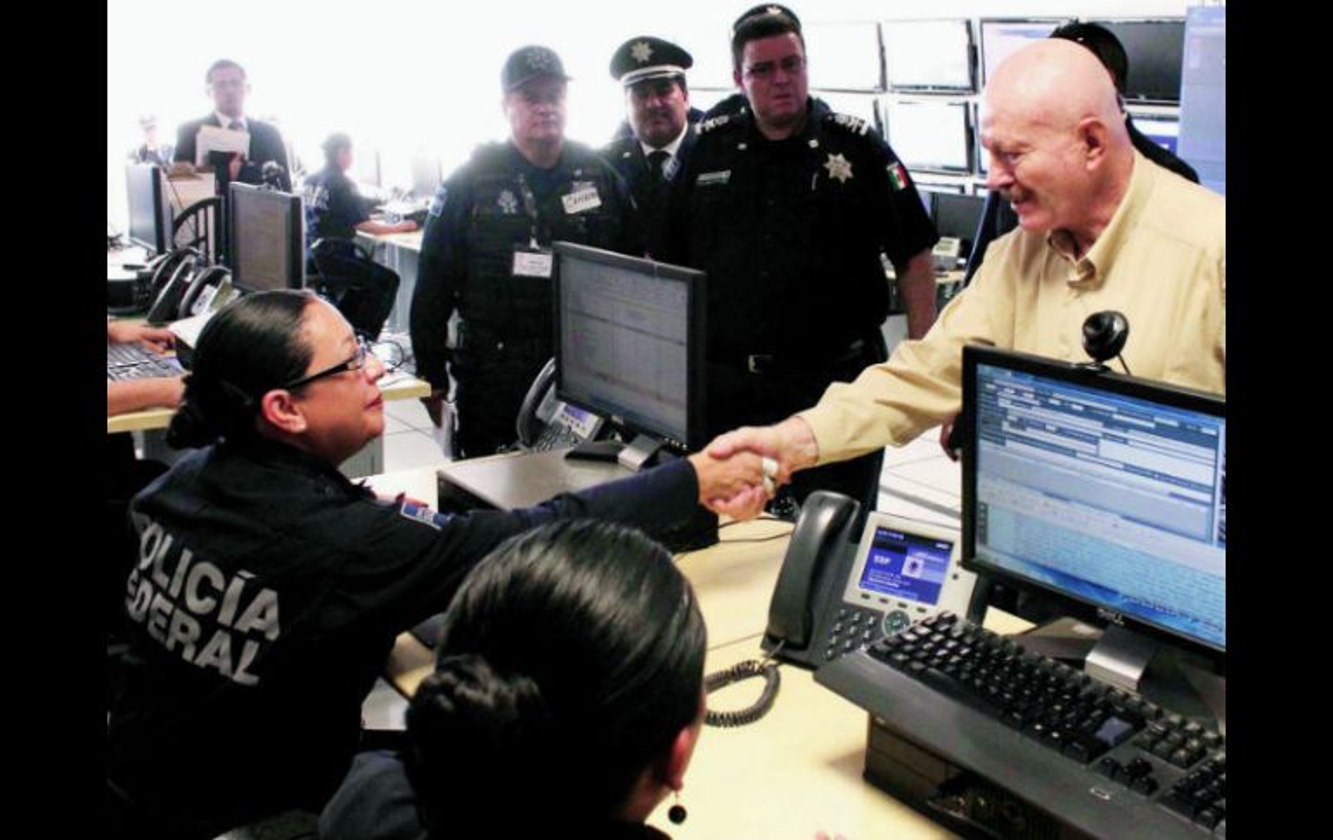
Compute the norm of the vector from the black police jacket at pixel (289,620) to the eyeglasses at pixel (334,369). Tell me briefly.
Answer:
It's about 0.33 metres.
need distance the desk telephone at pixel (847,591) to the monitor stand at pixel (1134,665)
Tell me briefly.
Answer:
My estimate is 0.39 metres.
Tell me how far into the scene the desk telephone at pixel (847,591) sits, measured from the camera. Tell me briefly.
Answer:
It's about 2.29 metres away.
